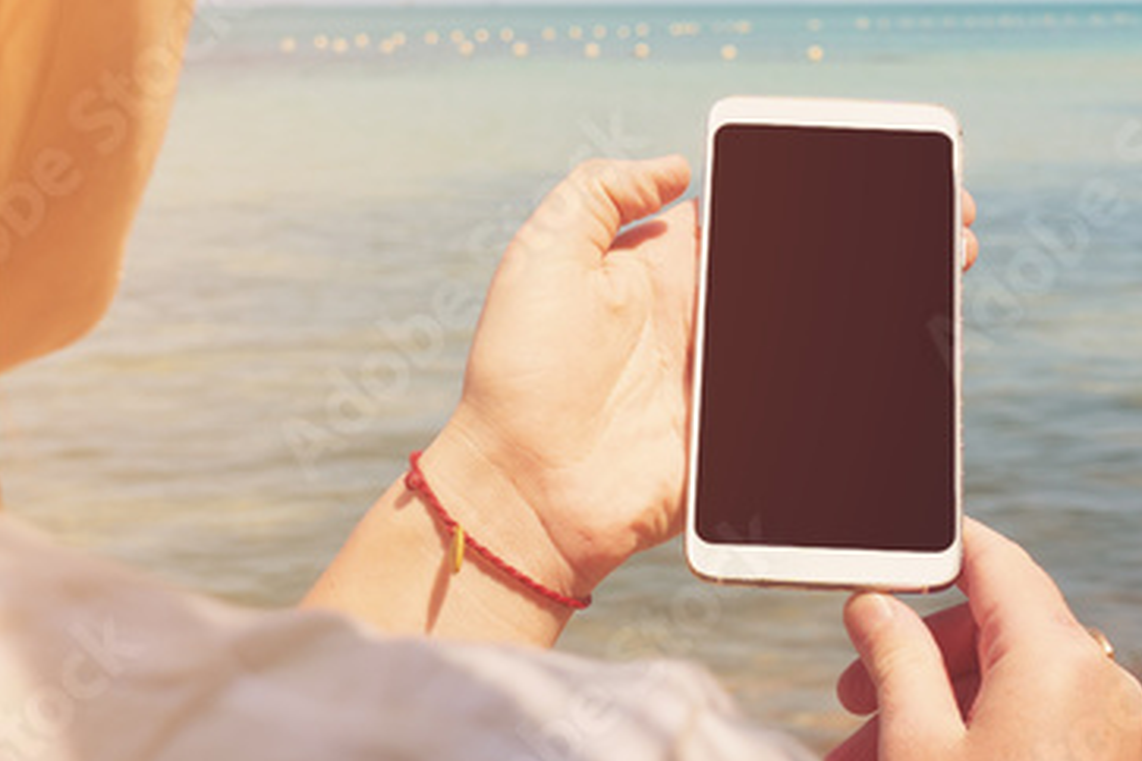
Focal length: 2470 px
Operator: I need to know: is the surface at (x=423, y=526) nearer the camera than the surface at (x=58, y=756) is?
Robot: No
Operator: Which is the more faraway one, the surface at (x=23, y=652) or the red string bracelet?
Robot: The red string bracelet
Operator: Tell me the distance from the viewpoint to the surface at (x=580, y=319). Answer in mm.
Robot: 749 mm
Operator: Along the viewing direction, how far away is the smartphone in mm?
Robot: 729 mm
